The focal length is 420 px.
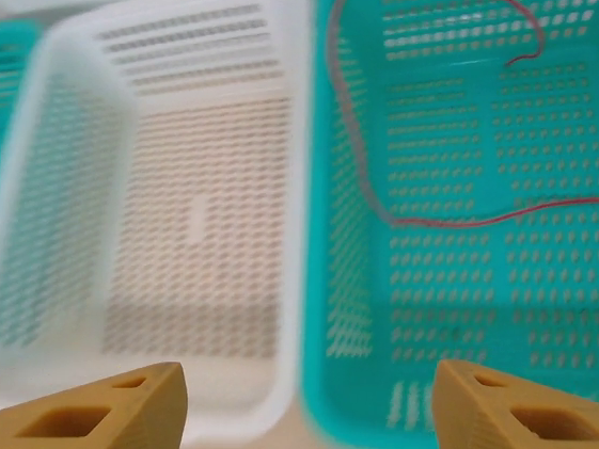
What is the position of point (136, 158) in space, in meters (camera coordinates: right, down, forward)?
(-0.175, -0.071, 0.454)

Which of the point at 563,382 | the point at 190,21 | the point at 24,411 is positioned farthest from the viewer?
the point at 190,21

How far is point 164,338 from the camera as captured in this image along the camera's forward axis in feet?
1.252

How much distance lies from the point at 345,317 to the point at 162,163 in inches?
10.52

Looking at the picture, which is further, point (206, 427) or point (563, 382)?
point (563, 382)

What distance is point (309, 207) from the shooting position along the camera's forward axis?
274 mm

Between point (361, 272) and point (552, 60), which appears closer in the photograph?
point (361, 272)

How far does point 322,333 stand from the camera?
0.248m

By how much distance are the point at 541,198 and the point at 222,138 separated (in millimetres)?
299

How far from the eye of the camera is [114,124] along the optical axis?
1.473 feet

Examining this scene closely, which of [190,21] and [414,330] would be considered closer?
[414,330]

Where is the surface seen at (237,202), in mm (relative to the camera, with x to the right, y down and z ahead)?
(-59, -21, 403)

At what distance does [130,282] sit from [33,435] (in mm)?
363

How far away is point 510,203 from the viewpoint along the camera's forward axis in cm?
33.9

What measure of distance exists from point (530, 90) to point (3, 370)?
0.489 meters

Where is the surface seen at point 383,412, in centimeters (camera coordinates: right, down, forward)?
(5.1, 11.4, 25.3)

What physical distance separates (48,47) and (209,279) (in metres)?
0.266

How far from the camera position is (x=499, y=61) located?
378 mm

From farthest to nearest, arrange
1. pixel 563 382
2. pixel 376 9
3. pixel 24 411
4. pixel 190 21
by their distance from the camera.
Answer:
1. pixel 190 21
2. pixel 376 9
3. pixel 563 382
4. pixel 24 411

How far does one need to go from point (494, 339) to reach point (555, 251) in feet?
0.274

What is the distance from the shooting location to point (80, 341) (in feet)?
1.272

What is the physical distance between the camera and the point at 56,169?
39.0 centimetres

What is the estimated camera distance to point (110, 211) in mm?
431
